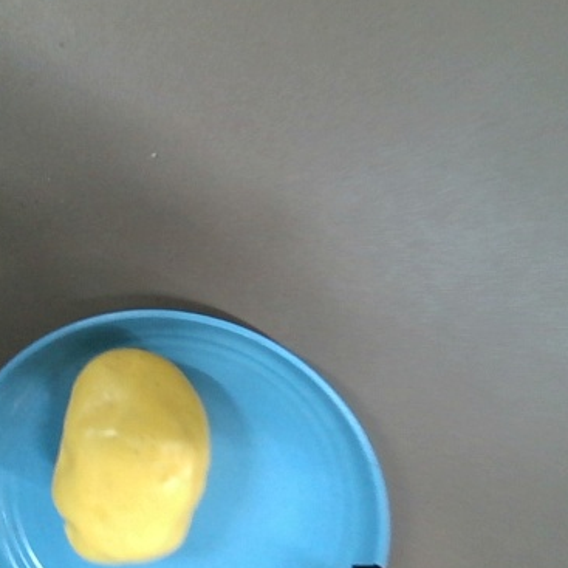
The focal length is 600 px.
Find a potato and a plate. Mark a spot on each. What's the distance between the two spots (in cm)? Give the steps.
Potato: at (132, 457), depth: about 22.7 cm
Plate: at (304, 505), depth: about 27.4 cm
Difference across the image: about 7.8 cm
Depth difference = 27.4 - 22.7 = 4.7 cm
Total distance = sqrt(difference across the image^2 + depth difference^2) = sqrt(7.8^2 + 4.7^2) = 9.1 cm
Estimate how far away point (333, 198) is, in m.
0.248
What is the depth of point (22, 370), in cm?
25.7
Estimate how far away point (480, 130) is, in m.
0.236
